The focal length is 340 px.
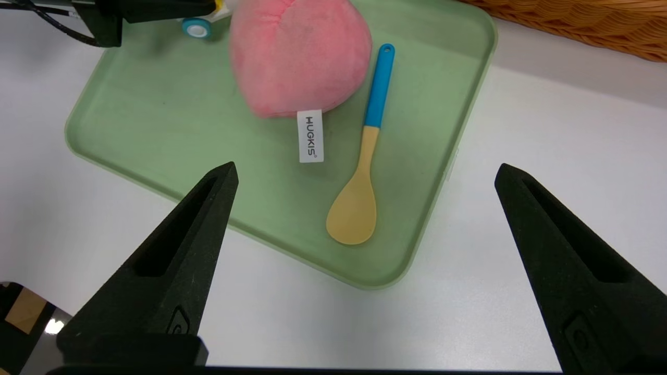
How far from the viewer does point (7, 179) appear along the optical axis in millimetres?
371

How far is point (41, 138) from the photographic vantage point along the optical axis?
37.5 cm

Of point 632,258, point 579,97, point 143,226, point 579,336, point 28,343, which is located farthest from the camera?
point 28,343

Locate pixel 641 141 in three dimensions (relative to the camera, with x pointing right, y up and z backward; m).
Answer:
(0.246, 0.039, -0.270)

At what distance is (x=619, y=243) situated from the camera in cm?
25.8

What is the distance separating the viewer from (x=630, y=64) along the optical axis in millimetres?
283

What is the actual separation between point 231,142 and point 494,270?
10.28 inches

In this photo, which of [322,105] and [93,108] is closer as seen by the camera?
[322,105]

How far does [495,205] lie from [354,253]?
12.4 cm

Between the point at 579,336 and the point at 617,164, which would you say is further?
the point at 617,164

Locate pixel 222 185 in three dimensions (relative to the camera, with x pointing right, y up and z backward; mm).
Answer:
(-35, 1, -104)

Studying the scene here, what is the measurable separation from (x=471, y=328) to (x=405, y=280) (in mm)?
62

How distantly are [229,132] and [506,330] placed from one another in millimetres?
299

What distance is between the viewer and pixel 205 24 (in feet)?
1.095

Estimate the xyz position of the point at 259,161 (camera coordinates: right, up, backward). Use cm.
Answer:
(-7.3, 2.7, -32.1)

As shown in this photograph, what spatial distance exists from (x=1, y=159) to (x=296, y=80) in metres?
0.372

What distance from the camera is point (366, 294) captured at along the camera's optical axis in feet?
0.925

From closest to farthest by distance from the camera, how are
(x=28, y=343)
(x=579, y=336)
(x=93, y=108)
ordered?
1. (x=579, y=336)
2. (x=93, y=108)
3. (x=28, y=343)

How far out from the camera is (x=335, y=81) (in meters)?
0.256

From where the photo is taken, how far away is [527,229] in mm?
94

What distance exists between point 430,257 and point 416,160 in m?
0.084

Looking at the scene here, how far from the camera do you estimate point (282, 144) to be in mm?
321
